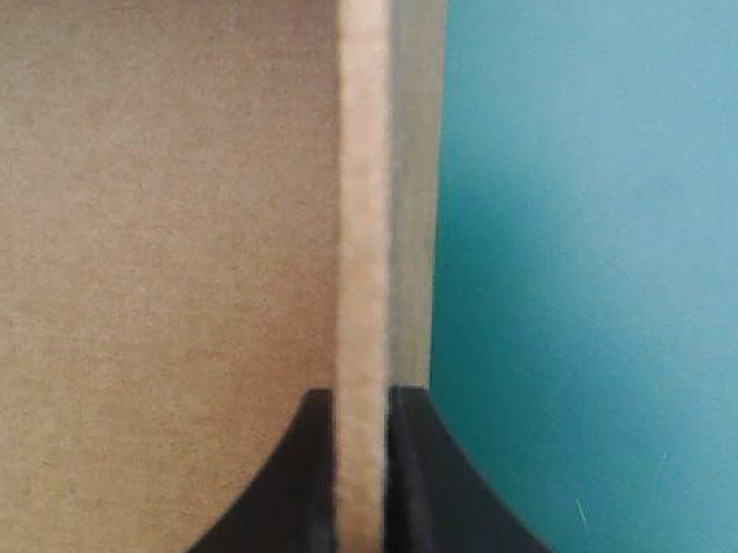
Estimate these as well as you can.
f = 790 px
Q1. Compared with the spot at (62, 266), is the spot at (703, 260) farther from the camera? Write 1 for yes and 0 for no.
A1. 1

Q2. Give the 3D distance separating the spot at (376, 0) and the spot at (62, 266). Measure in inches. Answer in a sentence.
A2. The actual distance between the spot at (376, 0) and the spot at (62, 266) is close to 5 in.

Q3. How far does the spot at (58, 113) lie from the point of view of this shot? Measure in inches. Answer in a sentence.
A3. The spot at (58, 113) has a depth from the camera of 7 in.

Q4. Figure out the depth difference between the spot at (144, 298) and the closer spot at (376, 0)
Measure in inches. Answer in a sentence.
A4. The depth of the spot at (144, 298) minus the depth of the spot at (376, 0) comes out to 4 in.

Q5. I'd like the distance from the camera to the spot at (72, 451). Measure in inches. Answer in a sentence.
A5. In this image, the depth of the spot at (72, 451) is roughly 7 in.

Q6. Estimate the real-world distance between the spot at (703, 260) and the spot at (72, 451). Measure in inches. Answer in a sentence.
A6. The estimated distance from the spot at (72, 451) to the spot at (703, 260) is 9 in.

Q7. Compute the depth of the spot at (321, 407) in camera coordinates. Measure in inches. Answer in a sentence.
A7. The photo places the spot at (321, 407) at a depth of 4 in.

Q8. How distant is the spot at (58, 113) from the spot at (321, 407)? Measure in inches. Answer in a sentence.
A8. The 3D distance between the spot at (321, 407) and the spot at (58, 113) comes to 4 in.

